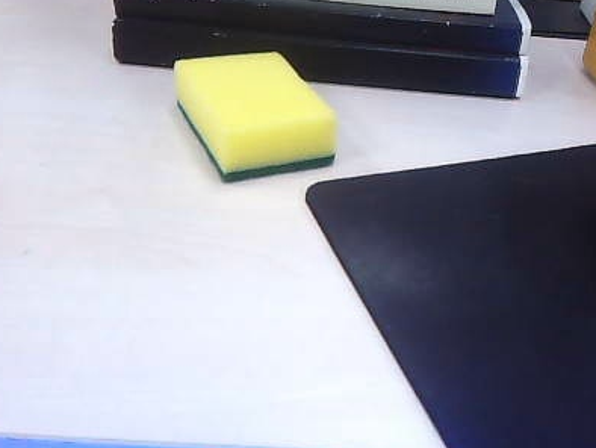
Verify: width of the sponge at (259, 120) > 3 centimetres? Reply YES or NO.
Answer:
YES
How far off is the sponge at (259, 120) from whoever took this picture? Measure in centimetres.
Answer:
about 38.2 centimetres
